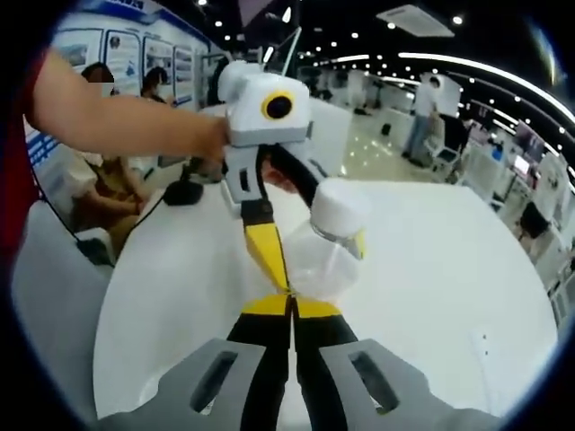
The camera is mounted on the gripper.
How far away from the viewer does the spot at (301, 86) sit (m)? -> Roughly 0.13 m.
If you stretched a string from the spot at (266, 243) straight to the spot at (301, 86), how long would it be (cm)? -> I'd say 13 cm.
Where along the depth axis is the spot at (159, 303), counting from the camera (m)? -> 0.19 m, roughly.
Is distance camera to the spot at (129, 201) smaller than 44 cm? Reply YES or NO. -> NO.
